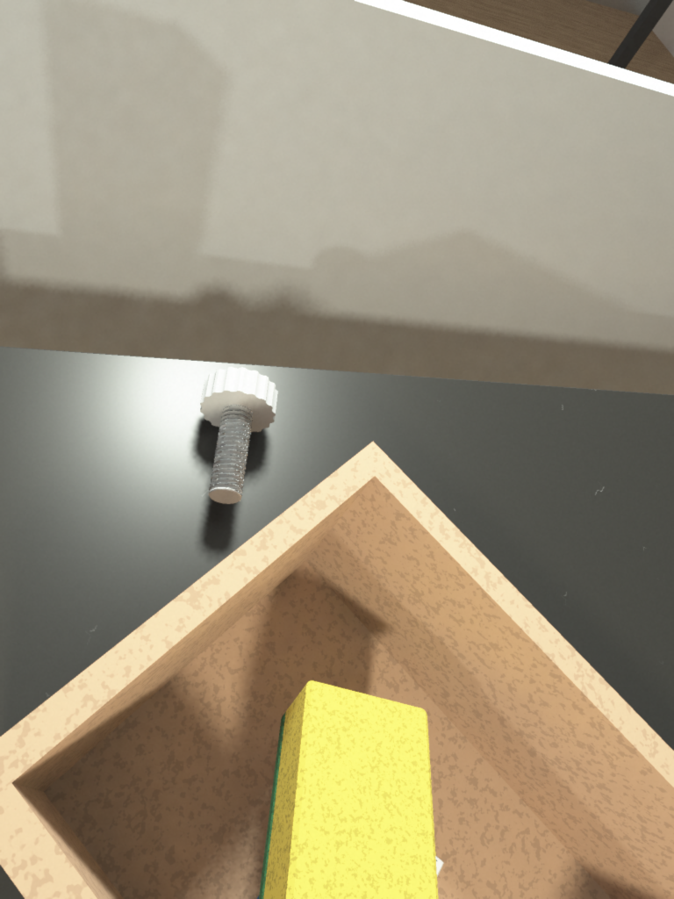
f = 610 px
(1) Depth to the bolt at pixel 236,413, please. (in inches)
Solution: ~14.8 inches
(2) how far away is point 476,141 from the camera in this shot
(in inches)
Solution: ~20.5 inches
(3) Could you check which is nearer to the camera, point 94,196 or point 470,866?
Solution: point 470,866
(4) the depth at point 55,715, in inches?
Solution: ~7.6 inches
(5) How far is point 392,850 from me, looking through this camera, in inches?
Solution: ~9.1 inches
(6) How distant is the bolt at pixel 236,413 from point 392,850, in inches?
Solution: ~9.5 inches
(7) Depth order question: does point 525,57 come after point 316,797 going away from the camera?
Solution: yes
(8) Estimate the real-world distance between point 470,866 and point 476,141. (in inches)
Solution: ~20.7 inches
